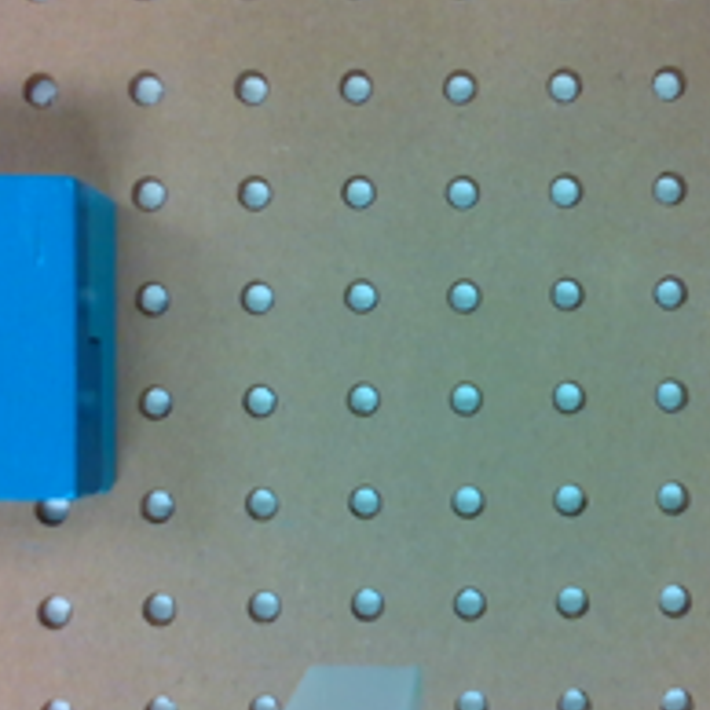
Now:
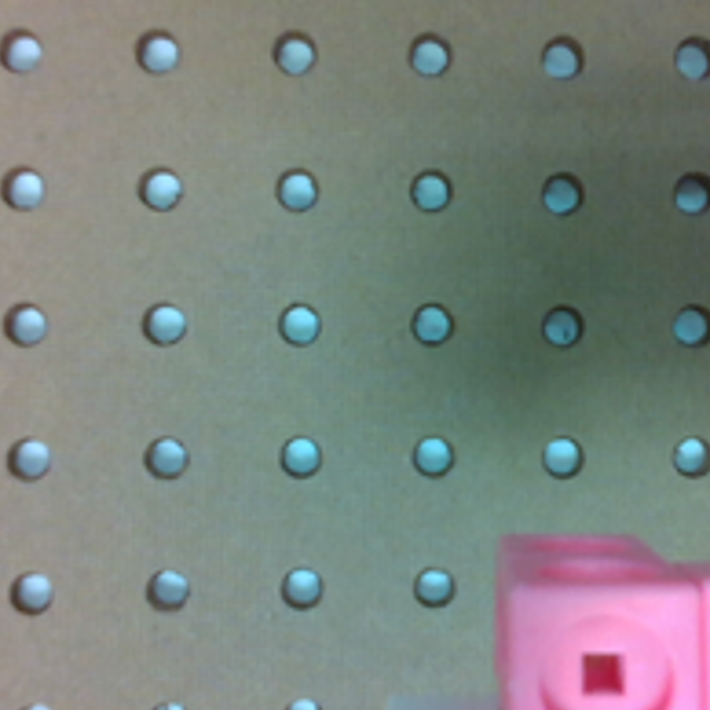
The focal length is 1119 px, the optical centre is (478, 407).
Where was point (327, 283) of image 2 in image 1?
[696, 569]
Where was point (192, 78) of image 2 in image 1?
[594, 417]
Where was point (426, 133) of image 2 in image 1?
out of view
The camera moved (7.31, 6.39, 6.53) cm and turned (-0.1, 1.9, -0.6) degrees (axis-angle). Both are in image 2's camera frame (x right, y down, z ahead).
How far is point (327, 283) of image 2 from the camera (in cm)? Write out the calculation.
In image 1: (696, 569)
Lens distortion: small
Without the rotation = (696, 569) rotated by (0.1, -1.9, 0.6) degrees = (656, 568)
Parallax in x = 656 - 327 = 329 px
Pixels from centre = 656 - 478 = 178 px
Depth = (focal length * move right - pixels from centre * move ahead) / parallax = (1119 * 7.31 - 178 * 6.53) / 329 = (8179.89 - 1162.34) / 329 = 7017.55 / 329 = 21.3 cm
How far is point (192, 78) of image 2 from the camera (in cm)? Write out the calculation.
In image 1: (594, 417)
Lens distortion: small
Without the rotation = (594, 417) rotated by (0.1, -1.9, 0.6) degrees = (557, 416)
Parallax in x = 557 - 192 = 365 px
Pixels from centre = 557 - 478 = 79 px
Depth = (focal length * move right - pixels from centre * move ahead) / parallax = (1119 * 7.31 - 79 * 6.53) / 365 = (8179.89 - 515.87) / 365 = 7664.02 / 365 = 21.0 cm
